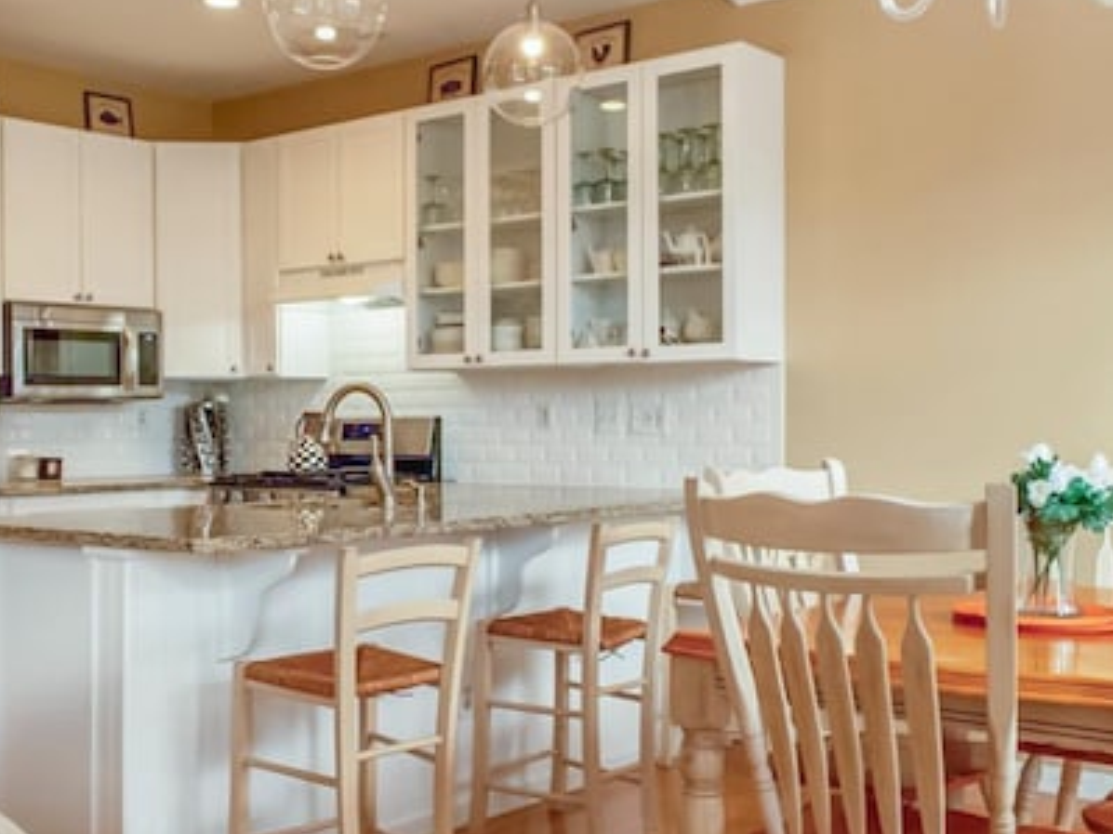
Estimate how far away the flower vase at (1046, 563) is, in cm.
253.9
